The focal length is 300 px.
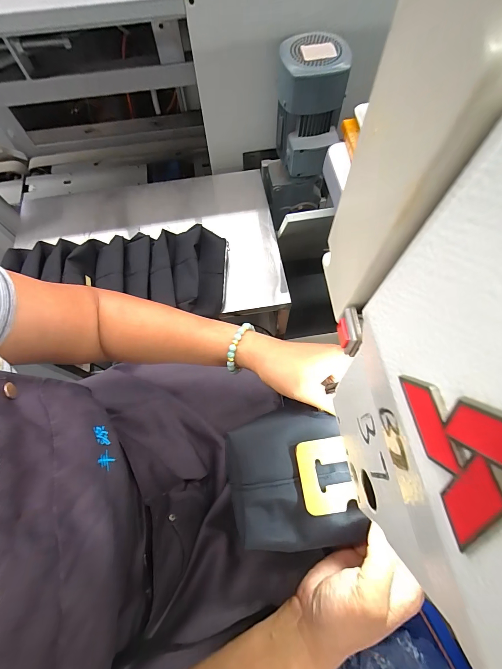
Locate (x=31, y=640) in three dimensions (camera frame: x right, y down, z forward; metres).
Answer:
(-0.115, 0.161, 0.155)

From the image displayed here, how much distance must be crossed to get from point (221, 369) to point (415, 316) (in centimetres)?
42.4

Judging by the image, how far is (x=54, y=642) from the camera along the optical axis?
0.166 m

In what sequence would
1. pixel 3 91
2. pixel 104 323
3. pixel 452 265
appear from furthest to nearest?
1. pixel 3 91
2. pixel 104 323
3. pixel 452 265

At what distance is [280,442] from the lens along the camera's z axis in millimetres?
242

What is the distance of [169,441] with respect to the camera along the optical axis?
44.7 cm

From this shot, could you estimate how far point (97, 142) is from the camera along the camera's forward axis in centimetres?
126.9

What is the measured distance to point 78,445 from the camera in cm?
23.2

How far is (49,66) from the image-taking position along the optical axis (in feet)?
2.352

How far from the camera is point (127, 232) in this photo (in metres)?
0.817

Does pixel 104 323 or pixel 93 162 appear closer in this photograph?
pixel 104 323

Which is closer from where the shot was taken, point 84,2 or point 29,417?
point 29,417

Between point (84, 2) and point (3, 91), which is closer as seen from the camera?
point (84, 2)

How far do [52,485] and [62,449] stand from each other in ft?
0.081

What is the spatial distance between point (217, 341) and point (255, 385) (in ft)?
0.607

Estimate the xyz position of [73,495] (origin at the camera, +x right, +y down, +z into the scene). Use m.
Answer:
(-0.129, 0.117, 0.215)

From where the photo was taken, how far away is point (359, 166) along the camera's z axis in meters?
0.120

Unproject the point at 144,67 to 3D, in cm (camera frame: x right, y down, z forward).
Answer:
(-25.8, -64.4, 71.3)

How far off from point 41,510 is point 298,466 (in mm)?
177

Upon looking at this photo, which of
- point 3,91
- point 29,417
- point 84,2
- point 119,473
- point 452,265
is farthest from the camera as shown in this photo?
point 3,91

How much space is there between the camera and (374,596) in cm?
20.1

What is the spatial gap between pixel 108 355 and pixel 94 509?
0.186 metres

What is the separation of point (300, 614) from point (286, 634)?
0.019 m
